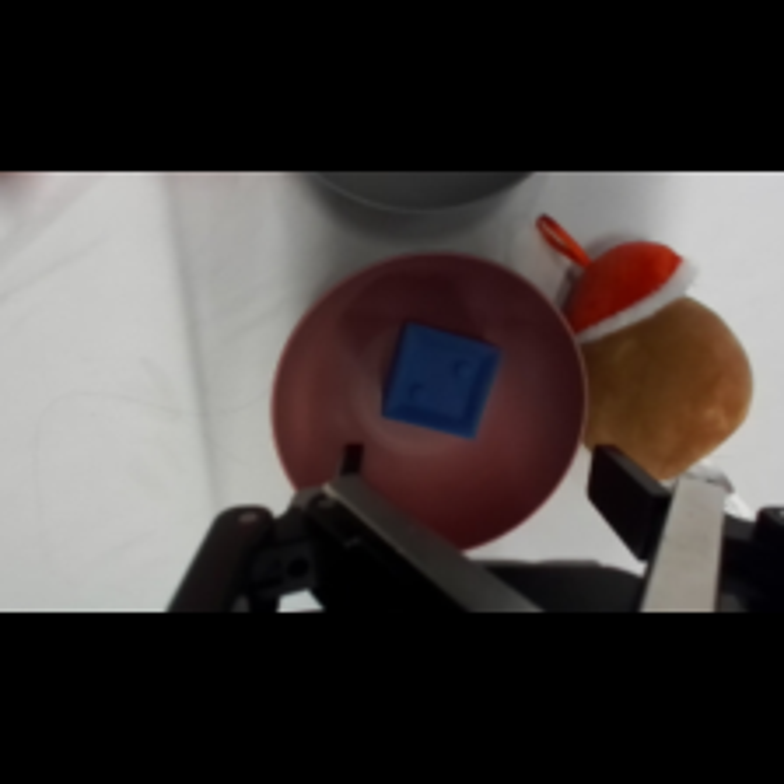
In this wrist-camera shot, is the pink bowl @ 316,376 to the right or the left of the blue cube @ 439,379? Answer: Left
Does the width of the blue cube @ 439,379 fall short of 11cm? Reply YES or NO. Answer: YES
